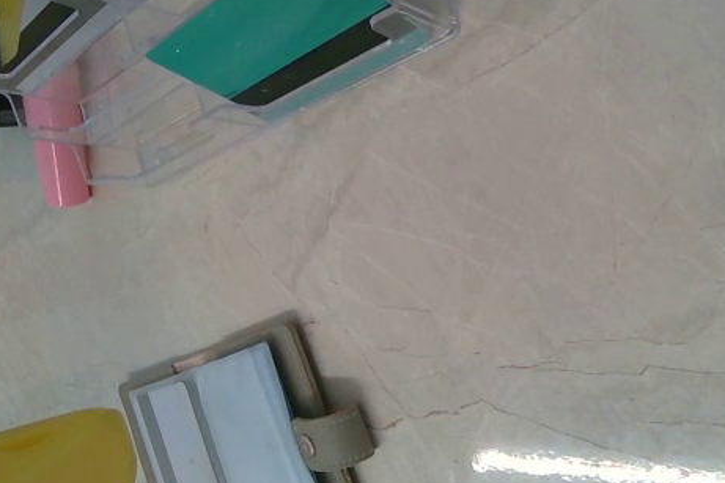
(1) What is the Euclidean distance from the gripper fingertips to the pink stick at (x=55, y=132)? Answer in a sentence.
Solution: The distance from the fingertips to the pink stick at (x=55, y=132) is 31.1 cm.
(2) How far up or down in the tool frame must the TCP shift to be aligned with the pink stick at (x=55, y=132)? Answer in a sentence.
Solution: For the arm to point straight at the pink stick at (x=55, y=132), its up/down shift in the gripper's frame is 3.6 cm down.
